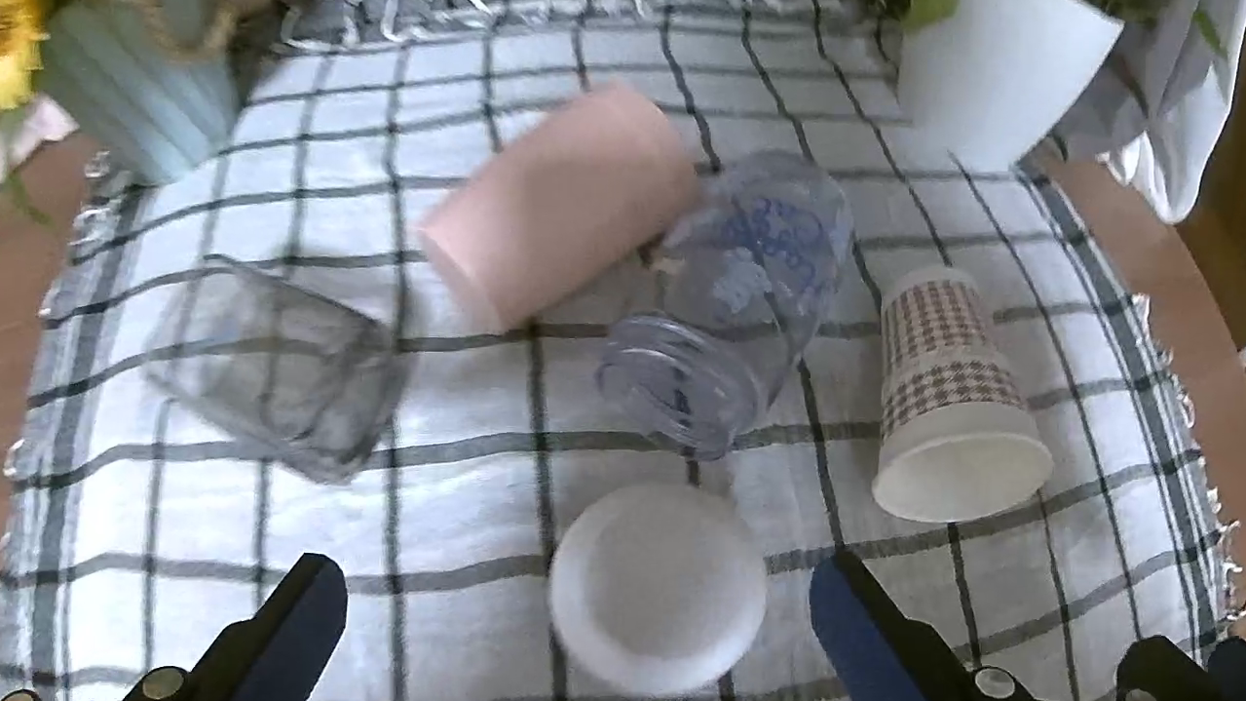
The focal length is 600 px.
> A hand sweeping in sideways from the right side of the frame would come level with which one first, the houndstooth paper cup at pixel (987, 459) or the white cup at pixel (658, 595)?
the houndstooth paper cup
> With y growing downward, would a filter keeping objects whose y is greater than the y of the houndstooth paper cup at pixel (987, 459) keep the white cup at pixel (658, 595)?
yes
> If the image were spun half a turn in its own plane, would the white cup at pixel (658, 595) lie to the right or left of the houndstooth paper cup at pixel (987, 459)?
right
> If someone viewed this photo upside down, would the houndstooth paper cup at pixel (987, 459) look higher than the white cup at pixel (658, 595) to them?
no
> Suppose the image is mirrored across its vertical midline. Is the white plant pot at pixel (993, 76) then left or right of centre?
left
